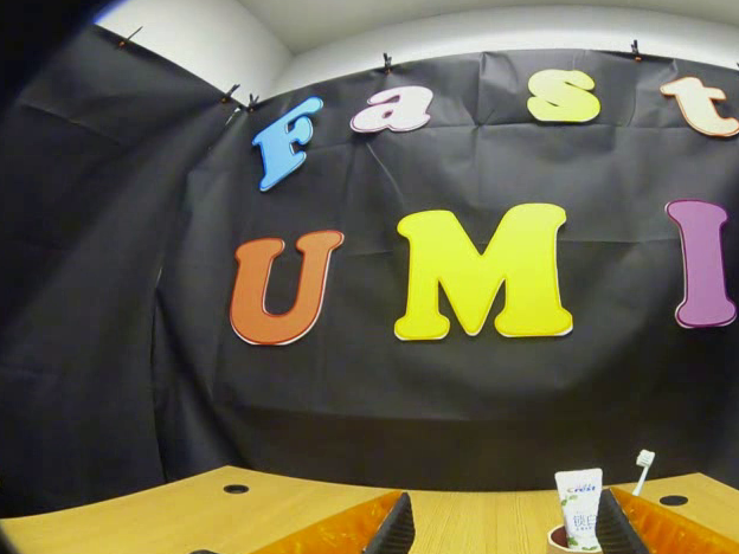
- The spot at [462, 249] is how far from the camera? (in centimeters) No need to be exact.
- 71cm
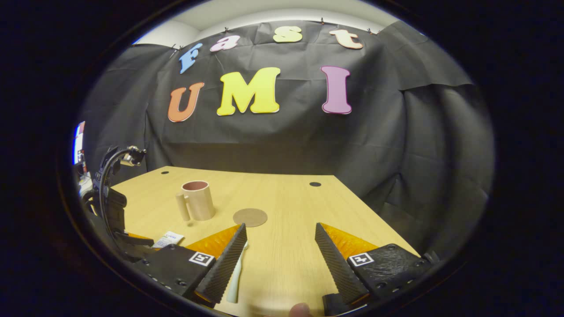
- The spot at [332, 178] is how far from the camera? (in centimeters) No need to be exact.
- 74cm
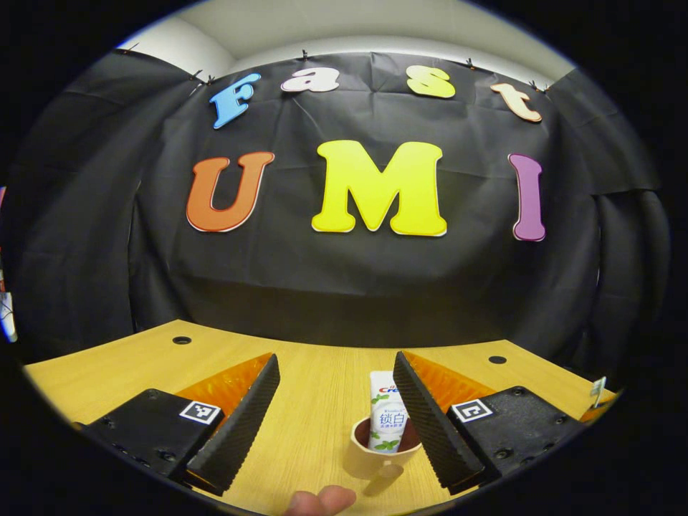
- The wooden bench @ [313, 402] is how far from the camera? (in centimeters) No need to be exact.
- 30cm
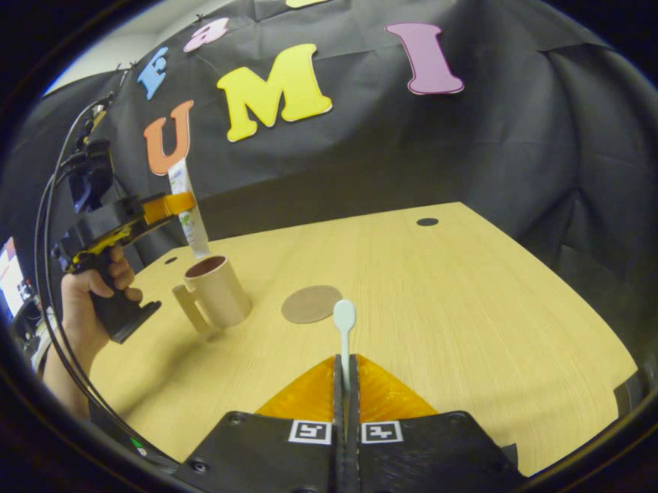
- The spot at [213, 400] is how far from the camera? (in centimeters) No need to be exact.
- 20cm
